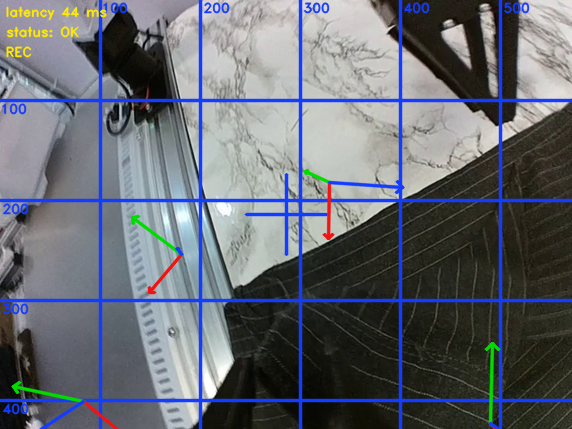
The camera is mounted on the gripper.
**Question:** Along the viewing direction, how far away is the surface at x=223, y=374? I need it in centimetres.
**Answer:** 24.3 cm

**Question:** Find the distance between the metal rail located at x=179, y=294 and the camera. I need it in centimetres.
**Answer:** 28.8 cm

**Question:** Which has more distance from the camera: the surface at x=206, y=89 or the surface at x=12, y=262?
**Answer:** The surface at x=12, y=262

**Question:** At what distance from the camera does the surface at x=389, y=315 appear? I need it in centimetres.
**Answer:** 19.3 cm

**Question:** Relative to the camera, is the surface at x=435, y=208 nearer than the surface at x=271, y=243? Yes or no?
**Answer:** Yes

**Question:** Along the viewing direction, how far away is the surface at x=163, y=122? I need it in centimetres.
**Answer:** 38.9 cm

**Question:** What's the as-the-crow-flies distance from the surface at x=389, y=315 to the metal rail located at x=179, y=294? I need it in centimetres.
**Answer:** 19.8 cm

